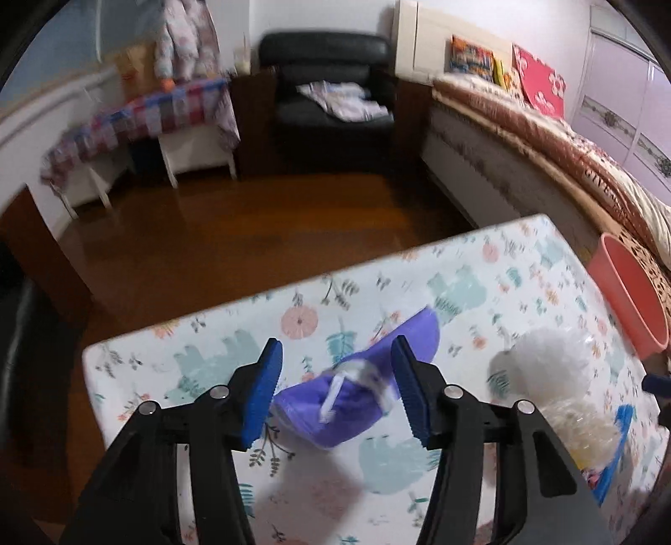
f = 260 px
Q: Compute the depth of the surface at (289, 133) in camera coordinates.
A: 1.003 metres
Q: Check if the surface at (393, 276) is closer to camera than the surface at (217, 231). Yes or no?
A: Yes
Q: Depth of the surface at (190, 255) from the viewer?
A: 0.857 metres
